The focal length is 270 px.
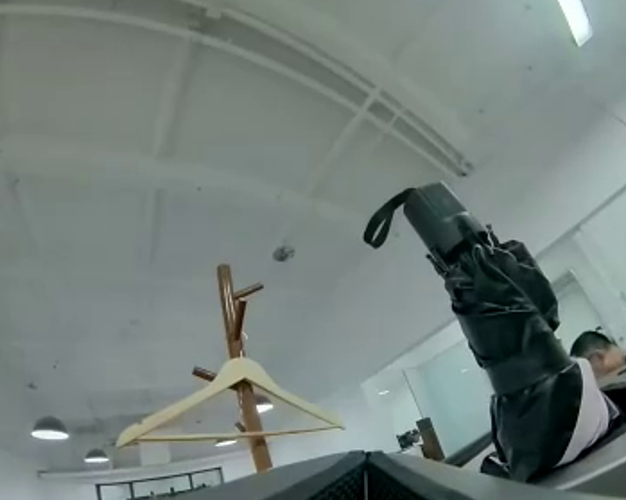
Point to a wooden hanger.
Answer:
[232,396]

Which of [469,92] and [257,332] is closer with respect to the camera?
[469,92]

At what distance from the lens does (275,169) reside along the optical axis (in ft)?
8.488

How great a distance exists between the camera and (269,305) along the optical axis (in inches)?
161.72

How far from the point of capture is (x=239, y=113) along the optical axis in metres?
2.161

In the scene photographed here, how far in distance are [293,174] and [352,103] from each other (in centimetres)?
86.9

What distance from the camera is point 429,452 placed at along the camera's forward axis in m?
2.493

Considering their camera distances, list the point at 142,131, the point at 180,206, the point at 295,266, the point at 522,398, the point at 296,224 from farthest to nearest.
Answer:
the point at 295,266
the point at 296,224
the point at 180,206
the point at 142,131
the point at 522,398

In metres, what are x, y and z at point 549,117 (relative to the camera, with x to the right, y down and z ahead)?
(2.203, -1.474, 2.049)

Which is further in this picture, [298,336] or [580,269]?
[298,336]

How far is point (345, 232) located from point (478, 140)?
179.6cm

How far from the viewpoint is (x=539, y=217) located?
2.024 meters

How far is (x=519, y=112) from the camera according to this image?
228.4 cm

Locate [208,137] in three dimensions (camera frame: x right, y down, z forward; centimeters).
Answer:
(-85.6, -94.3, 224.3)

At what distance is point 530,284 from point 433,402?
557.4 cm

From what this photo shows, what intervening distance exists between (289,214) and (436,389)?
4.217 metres

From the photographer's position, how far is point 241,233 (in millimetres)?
3053

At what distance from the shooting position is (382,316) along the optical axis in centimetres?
341.7
